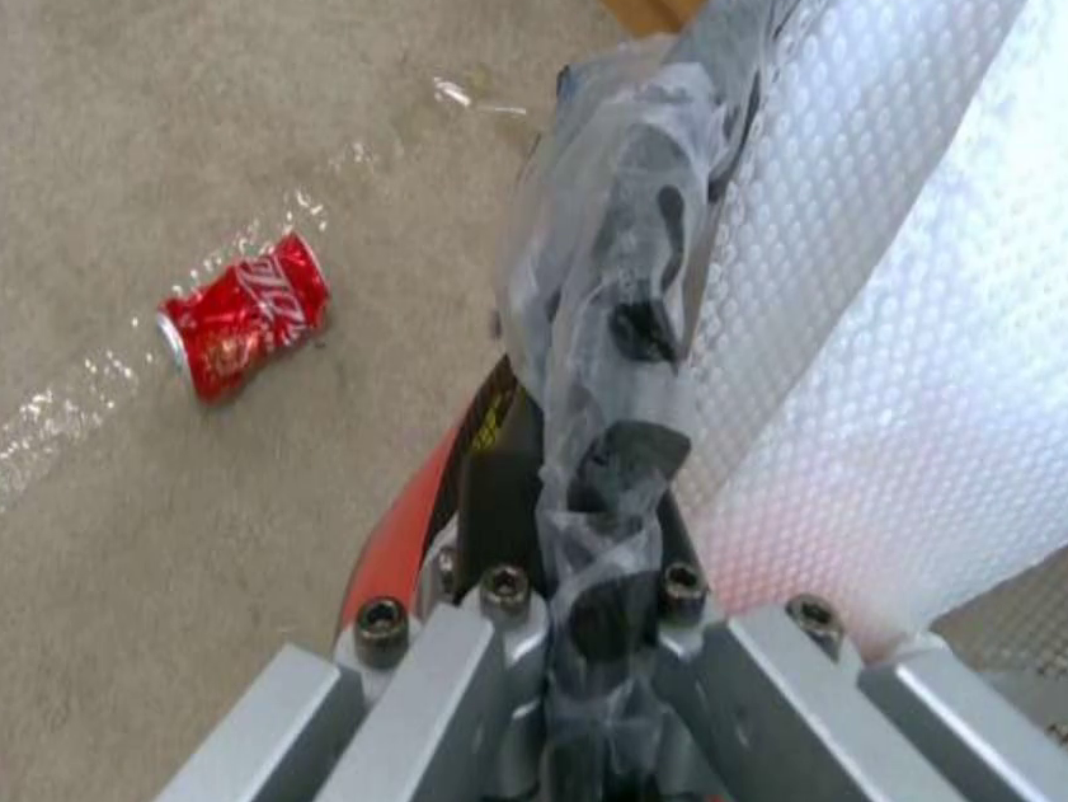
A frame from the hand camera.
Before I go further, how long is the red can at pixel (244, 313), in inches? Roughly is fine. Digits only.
5
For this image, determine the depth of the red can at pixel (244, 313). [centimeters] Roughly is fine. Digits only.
49
